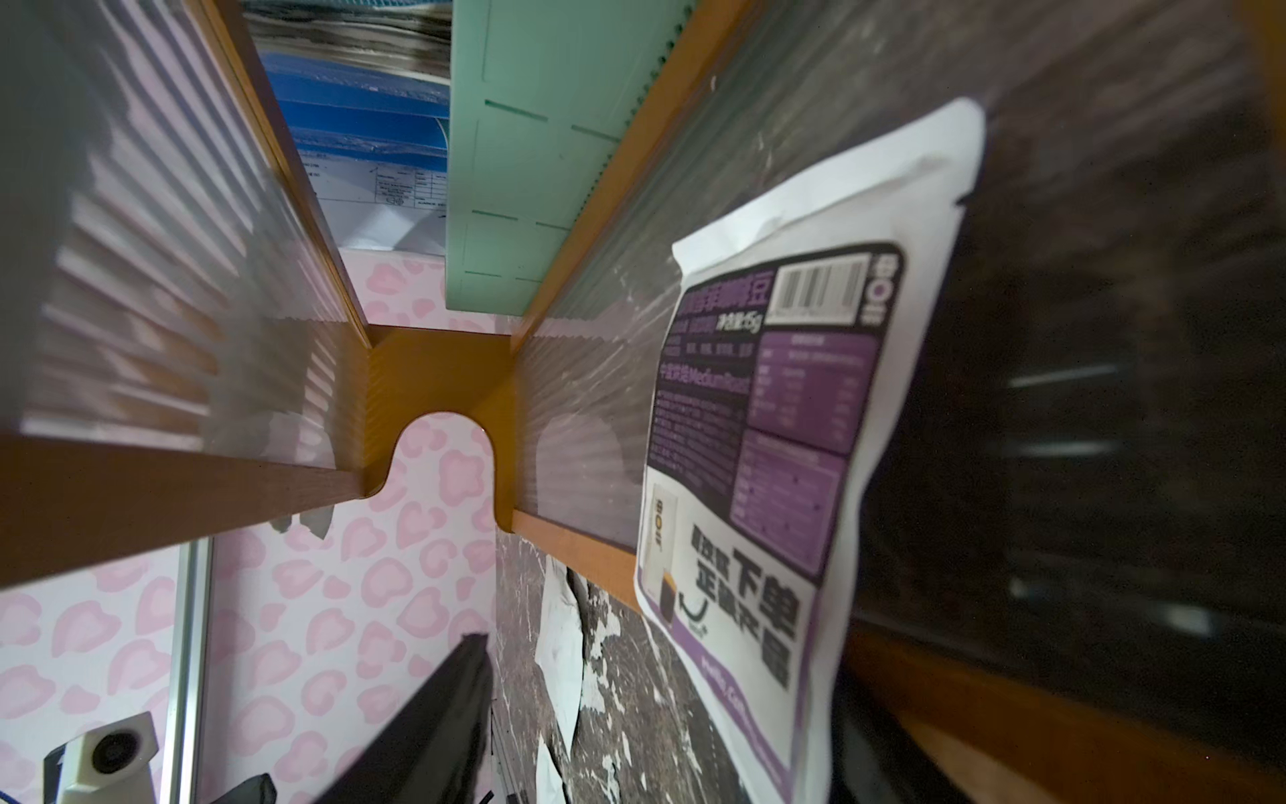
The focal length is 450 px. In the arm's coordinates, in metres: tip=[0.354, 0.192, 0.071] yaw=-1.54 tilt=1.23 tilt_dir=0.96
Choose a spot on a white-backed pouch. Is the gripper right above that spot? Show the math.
White-backed pouch: at (814, 272)
Spot straight below the gripper: (717, 646)
Offset right in the image ~ 0.032 m
Offset up in the image ~ 0.072 m
Image right, in the arm's axes = (cos(yaw), sin(yaw)) = (cos(-1.54), sin(-1.54)) = (0.031, -1.000)
Image up, in the arm's axes = (-sin(yaw), cos(yaw)) = (1.000, 0.031)
Move = offset right * image right + offset up * image up = 0.032 * (0.031, -1.000) + 0.072 * (1.000, 0.031) = (0.073, -0.030) m
Goal = tip + move = (0.354, 0.192) + (0.073, -0.030) = (0.427, 0.162) m
Length of the move = sqrt(0.073**2 + (-0.030)**2) = 0.079 m
Lined up (within 0.02 m)? 0.079 >= 0.02, so no
